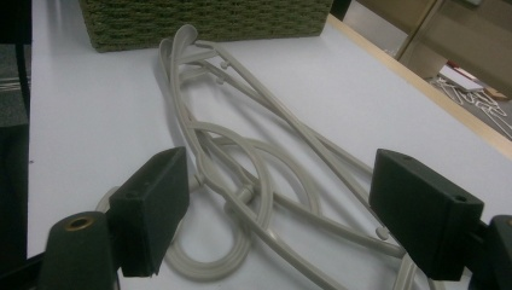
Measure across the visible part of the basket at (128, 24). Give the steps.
Physical size ≈ 36.9 cm
Opposite edges: (86, 25), (323, 25)
Size in the image = 323 - 86 = 237 px
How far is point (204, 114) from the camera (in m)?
0.285
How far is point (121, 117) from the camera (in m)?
0.259
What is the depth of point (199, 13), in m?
0.355
